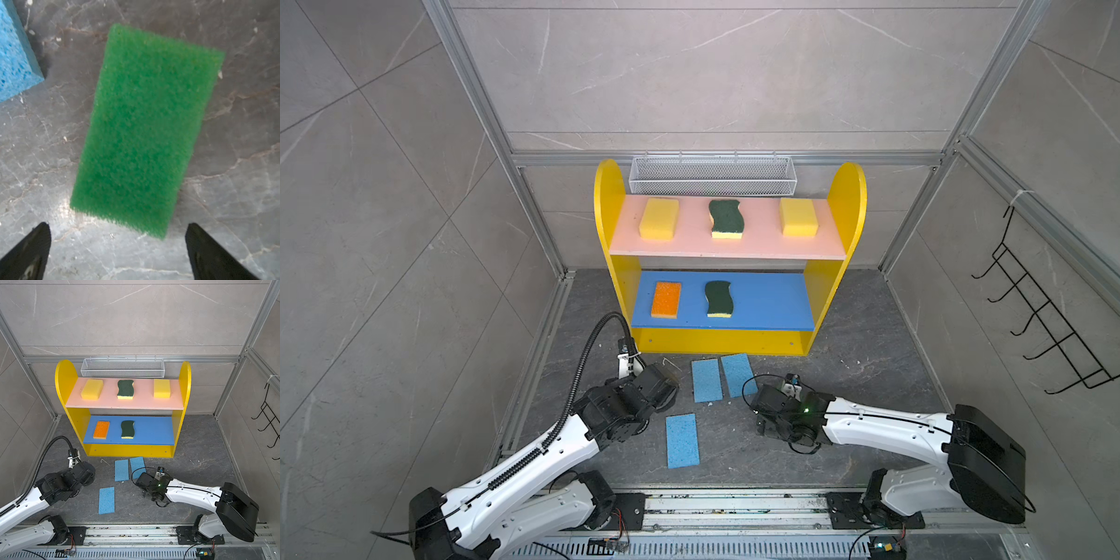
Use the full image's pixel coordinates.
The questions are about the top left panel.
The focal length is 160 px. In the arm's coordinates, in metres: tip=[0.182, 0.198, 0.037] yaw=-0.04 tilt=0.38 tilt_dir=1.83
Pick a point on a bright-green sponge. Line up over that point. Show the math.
Bright-green sponge: pixel (147, 128)
Spot straight below the gripper: (118, 218)
Offset right in the image ~ 0.017 m
Offset up in the image ~ 0.057 m
Image right, in the arm's axes = (cos(yaw), sin(yaw)) = (cos(-0.04), sin(-0.04)) = (0.999, -0.040)
Image up, in the arm's axes = (-sin(yaw), cos(yaw)) = (0.040, 0.999)
Move = offset right * image right + offset up * image up = 0.017 * (0.999, -0.040) + 0.057 * (0.040, 0.999) = (0.019, 0.056) m
Target = tip + move = (0.182, 0.198) + (0.019, 0.056) = (0.201, 0.254) m
Length of the move = sqrt(0.019**2 + 0.056**2) = 0.059 m
Lined up to begin with (within 0.02 m)? 0.059 >= 0.02, so no
